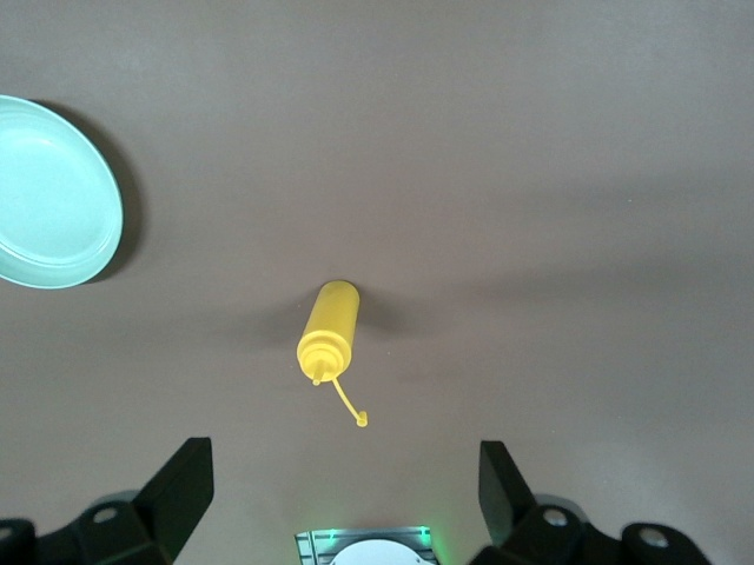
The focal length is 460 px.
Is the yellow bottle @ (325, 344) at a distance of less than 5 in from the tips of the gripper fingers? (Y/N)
N.
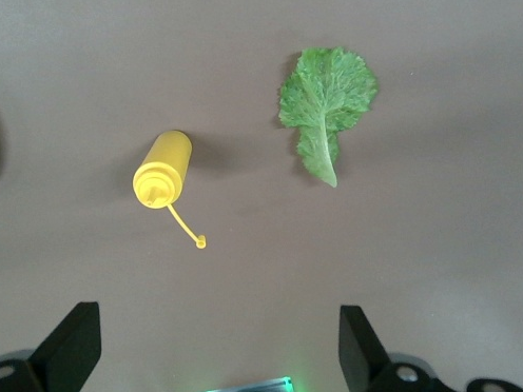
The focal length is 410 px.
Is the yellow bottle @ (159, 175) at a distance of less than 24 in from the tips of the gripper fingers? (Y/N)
Y.
